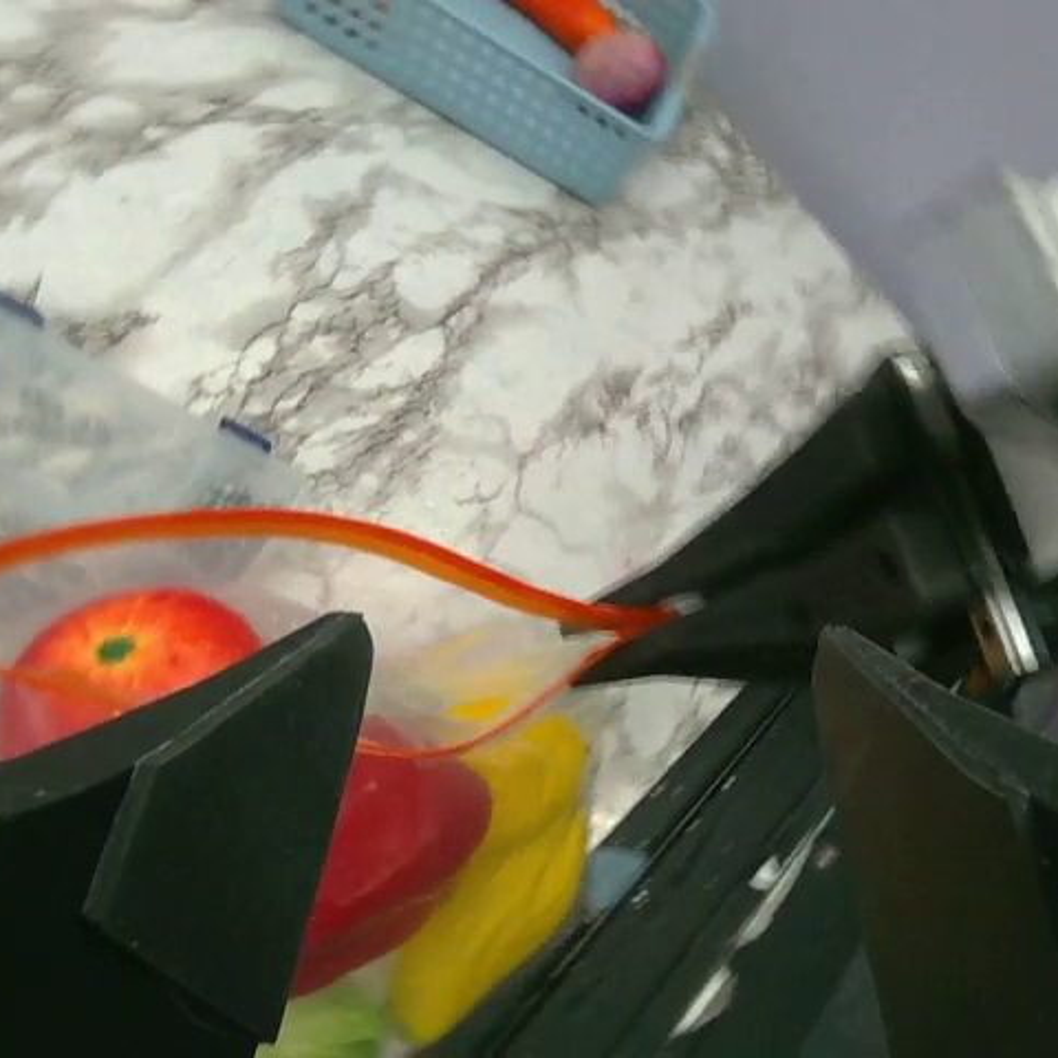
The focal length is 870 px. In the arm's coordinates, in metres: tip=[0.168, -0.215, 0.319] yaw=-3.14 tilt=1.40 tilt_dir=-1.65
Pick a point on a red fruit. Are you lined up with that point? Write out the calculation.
Red fruit: pixel (146, 644)
Spot straight below the gripper: (383, 815)
Error right in the image ≈ -0.076 m
Error up in the image ≈ 0.030 m
Image right, in the arm's axes = (cos(yaw), sin(yaw)) = (cos(-3.14), sin(-3.14)) = (-1.000, -0.002)
Image up, in the arm's axes = (-sin(yaw), cos(yaw)) = (0.002, -1.000)
Move = error right × image right + error up × image up = -0.076 × (-1.000, -0.002) + 0.030 × (0.002, -1.000) = (0.076, -0.030) m
Target = tip + move = (0.168, -0.215) + (0.076, -0.030) = (0.244, -0.245) m
Length of the move = √(0.076² + (-0.030)²) = 0.082 m
Lined up (within 0.02 m)? 0.082 ≥ 0.02, so no
